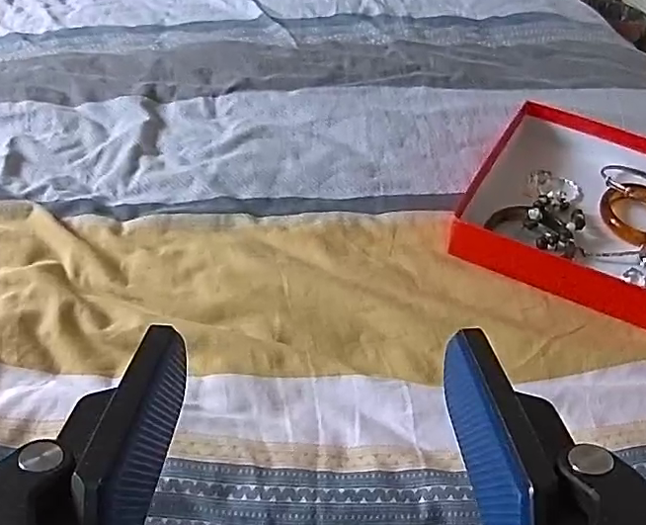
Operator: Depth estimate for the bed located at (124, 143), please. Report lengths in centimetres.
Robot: 57.5 cm.
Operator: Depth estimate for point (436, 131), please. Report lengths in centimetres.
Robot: 58.4 cm.
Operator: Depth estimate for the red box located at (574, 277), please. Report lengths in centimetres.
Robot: 41.4 cm.
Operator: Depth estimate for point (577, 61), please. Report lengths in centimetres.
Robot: 72.9 cm.
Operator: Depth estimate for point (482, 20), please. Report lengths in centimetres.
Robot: 84.1 cm.
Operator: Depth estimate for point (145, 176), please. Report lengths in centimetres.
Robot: 53.9 cm.
